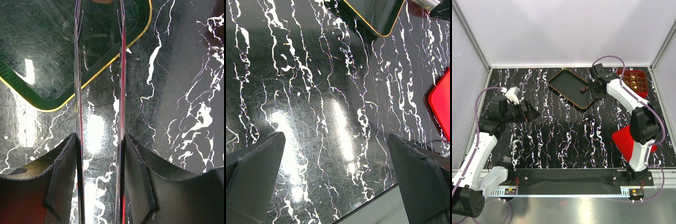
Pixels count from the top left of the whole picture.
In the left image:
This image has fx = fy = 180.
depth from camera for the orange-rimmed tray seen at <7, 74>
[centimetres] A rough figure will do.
~21cm

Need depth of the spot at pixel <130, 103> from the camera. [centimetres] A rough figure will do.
~25cm

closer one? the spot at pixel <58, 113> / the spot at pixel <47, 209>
the spot at pixel <47, 209>

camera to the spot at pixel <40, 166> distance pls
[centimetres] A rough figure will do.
~8cm

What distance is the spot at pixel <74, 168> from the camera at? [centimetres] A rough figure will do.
~13cm

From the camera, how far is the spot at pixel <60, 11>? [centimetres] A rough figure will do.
~20cm

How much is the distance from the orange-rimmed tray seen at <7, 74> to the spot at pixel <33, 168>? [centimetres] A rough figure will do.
~18cm

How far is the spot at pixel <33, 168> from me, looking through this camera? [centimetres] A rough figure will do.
~8cm

